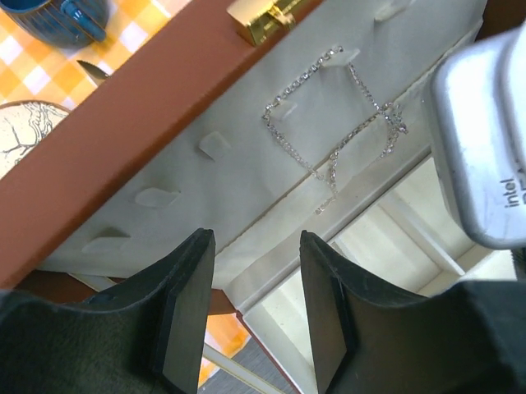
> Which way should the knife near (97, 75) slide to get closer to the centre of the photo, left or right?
right
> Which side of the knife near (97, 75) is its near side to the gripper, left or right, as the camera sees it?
right
